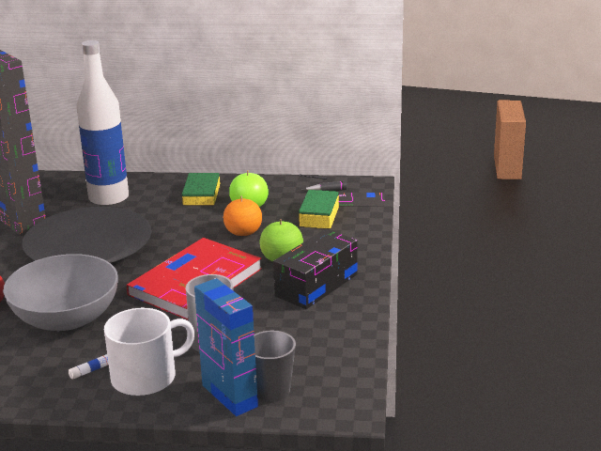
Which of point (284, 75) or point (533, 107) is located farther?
point (533, 107)

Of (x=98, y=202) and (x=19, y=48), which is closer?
(x=98, y=202)

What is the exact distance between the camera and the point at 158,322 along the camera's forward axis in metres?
1.54

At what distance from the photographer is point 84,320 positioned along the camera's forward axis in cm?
161.2

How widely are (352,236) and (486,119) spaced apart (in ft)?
8.21

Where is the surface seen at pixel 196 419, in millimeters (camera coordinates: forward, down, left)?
(1447, 259, 139)

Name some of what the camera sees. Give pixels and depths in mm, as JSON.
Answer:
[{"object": "book", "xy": [189, 265], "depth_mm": 1769}]

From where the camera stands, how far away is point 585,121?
4222 mm

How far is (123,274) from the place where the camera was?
5.866 feet

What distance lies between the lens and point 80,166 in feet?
7.85

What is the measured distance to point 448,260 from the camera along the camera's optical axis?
3.30 meters

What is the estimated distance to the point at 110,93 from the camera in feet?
6.38

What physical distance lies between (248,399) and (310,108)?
3.150 feet

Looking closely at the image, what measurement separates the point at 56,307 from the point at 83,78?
746 millimetres

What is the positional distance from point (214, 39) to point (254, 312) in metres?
0.76

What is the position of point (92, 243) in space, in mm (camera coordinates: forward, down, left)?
(1876, 32, 361)

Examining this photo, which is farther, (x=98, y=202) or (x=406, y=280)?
(x=406, y=280)

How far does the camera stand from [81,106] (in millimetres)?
1937
